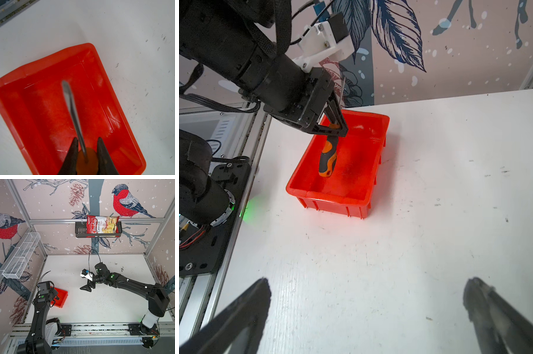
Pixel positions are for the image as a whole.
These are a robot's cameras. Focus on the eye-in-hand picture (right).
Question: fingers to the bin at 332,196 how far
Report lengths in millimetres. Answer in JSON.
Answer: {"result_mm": 207}

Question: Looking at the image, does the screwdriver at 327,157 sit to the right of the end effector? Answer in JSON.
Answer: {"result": false}

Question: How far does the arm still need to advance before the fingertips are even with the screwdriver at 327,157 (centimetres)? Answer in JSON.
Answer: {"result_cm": 22.1}

